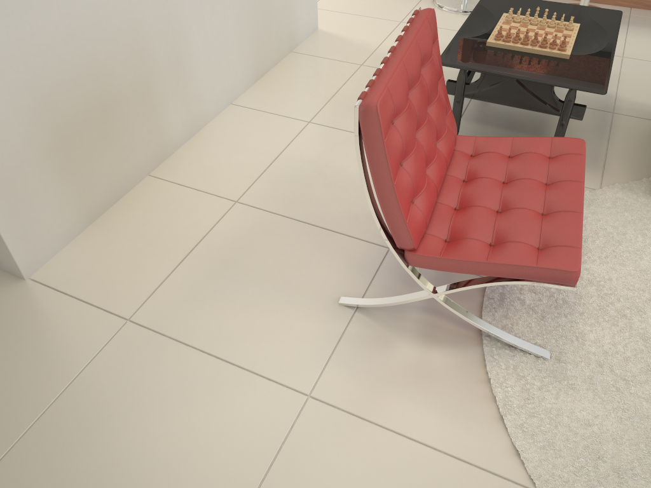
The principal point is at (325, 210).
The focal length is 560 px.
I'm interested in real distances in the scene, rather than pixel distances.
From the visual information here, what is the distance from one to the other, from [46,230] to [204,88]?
3.47ft

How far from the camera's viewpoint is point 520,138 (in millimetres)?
2089

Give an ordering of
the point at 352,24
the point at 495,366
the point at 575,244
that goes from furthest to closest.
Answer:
1. the point at 352,24
2. the point at 495,366
3. the point at 575,244

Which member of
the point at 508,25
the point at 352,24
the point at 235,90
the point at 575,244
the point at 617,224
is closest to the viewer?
the point at 575,244

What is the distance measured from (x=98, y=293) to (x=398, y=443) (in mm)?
1178

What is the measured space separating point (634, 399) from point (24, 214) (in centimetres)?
209

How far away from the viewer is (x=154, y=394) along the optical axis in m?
1.72

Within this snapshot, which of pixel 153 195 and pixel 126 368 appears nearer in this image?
pixel 126 368

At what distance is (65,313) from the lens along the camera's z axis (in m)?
1.97

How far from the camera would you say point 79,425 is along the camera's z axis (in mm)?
1652

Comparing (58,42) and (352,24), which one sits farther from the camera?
(352,24)

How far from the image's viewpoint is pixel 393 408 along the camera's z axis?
1670 mm

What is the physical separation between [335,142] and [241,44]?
0.78m

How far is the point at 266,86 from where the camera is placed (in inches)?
126

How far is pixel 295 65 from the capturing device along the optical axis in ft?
11.1

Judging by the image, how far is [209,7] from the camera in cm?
266

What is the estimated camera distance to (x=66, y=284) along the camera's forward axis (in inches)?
81.8

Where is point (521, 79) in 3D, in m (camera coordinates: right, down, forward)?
(0.82, -0.55, 2.34)

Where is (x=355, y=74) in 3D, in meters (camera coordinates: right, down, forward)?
(0.18, -0.80, 3.28)

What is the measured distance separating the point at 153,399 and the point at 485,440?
0.98 metres

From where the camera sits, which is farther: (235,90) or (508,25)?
(235,90)

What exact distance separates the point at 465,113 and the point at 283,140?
3.14ft

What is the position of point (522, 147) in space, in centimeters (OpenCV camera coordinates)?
(72, -23, 204)
